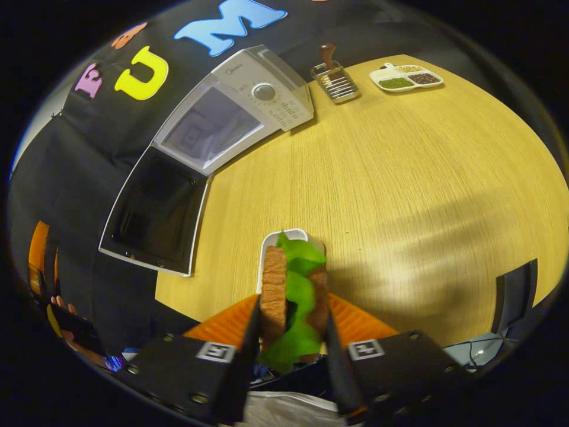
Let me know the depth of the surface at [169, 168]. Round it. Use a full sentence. Looking through the camera, the surface at [169, 168] is about 46 centimeters away.
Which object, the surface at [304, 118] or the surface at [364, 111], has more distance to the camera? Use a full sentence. Of the surface at [304, 118] and the surface at [364, 111], the one sitting further away is the surface at [304, 118].
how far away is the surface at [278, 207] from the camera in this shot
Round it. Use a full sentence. The range from the camera to the surface at [278, 207] is 33 centimeters.
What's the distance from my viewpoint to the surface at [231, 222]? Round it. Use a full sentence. Measured from the camera, the surface at [231, 222] is 40 centimeters away.
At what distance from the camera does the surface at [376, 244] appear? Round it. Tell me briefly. The surface at [376, 244] is at a depth of 20 centimeters.
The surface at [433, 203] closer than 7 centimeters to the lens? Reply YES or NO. NO
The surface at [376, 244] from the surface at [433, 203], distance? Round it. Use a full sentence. The surface at [376, 244] and the surface at [433, 203] sit about 9 centimeters from each other.
